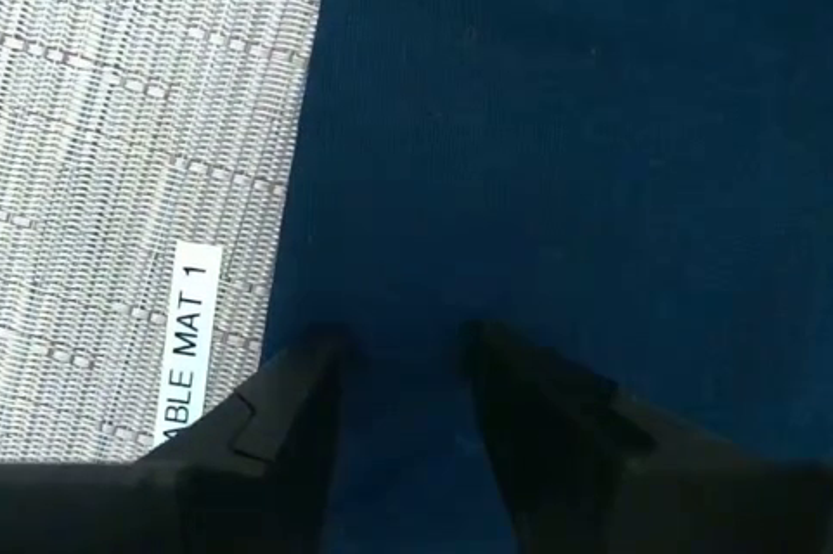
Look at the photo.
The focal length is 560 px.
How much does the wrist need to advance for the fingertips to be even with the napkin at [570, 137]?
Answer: 1.0 cm.
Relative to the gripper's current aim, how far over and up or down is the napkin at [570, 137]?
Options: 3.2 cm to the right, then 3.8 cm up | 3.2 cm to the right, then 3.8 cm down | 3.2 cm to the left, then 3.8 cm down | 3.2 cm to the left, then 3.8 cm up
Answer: 3.2 cm to the right, then 3.8 cm up
